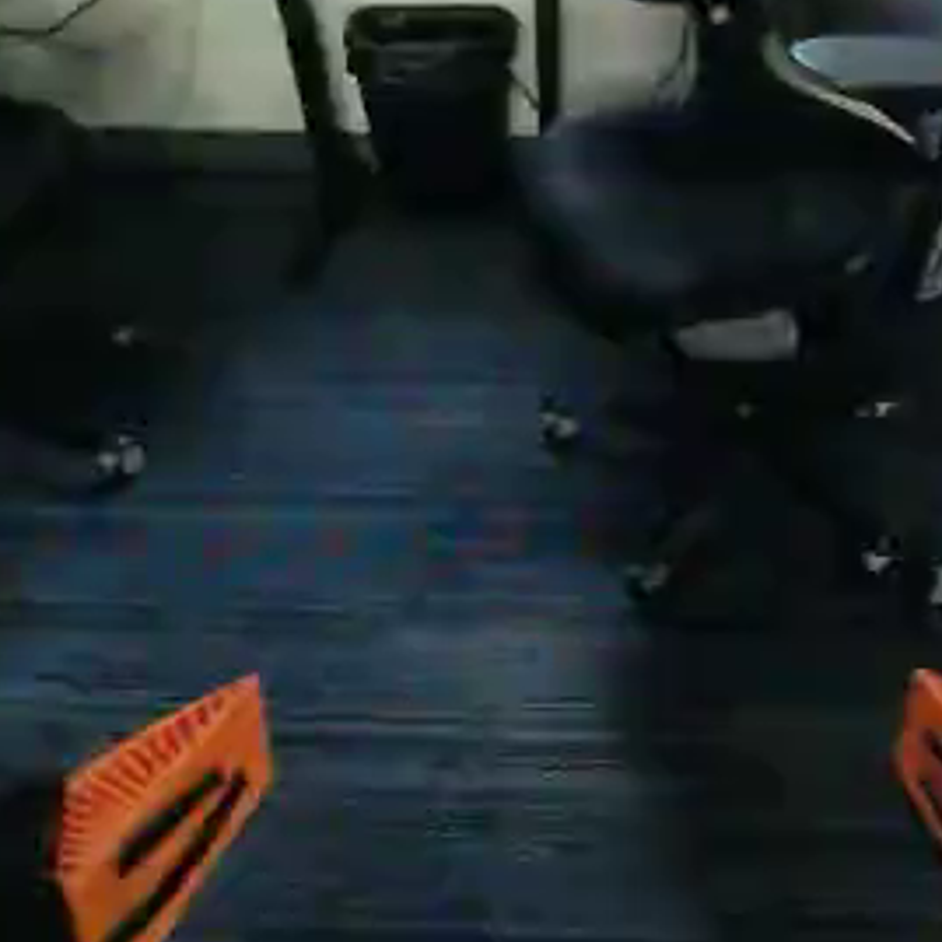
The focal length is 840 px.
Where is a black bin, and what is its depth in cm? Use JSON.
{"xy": [439, 96], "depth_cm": 183.4}
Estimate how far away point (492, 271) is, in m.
1.89
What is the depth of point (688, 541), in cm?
131.8
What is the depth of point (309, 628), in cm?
124.2
